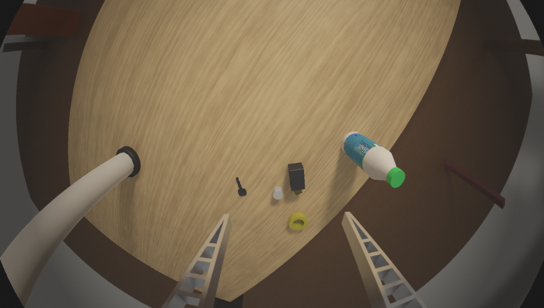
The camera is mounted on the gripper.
- closer one (the bottle near (372, 158), the key near (240, 189)): bottle
- farther from viewpoint the block near (296, 176) vs the spot at (113, 222): spot at (113, 222)
- the cylinder near (278, 192) camera range (mm): 424
